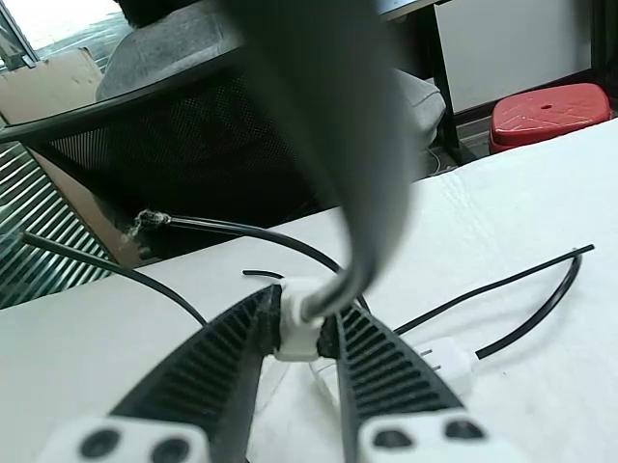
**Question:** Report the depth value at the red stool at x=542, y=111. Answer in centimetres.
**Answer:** 121.7 cm.

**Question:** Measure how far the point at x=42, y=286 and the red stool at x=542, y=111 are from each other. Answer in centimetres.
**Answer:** 126.6 cm.

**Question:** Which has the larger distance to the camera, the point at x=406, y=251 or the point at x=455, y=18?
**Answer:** The point at x=455, y=18.

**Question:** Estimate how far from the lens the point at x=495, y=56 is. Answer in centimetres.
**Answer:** 185.3 cm.

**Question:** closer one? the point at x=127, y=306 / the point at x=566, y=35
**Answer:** The point at x=127, y=306.

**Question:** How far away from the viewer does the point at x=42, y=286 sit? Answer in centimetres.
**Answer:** 72.7 cm.

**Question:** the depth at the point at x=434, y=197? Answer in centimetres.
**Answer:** 40.3 cm.

